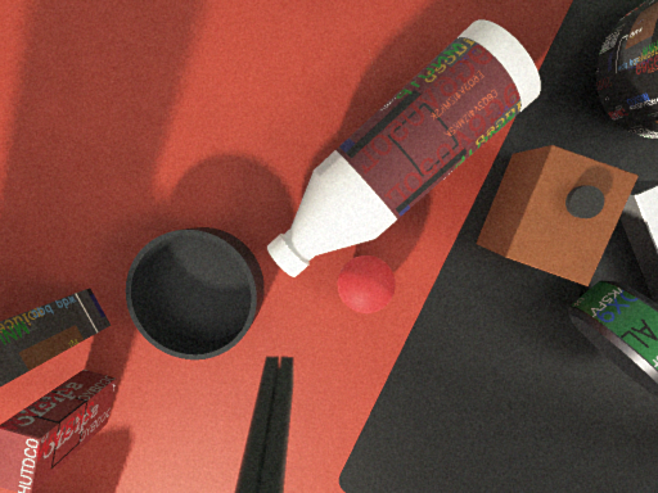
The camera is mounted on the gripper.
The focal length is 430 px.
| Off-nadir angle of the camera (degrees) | 8 |
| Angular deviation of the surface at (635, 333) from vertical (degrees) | 49 |
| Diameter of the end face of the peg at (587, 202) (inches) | 0.8 |
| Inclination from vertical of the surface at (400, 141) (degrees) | 79 |
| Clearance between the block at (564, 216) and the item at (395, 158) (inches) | 0.9 |
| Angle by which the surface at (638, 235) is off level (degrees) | 90 |
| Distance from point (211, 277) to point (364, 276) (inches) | 5.0 |
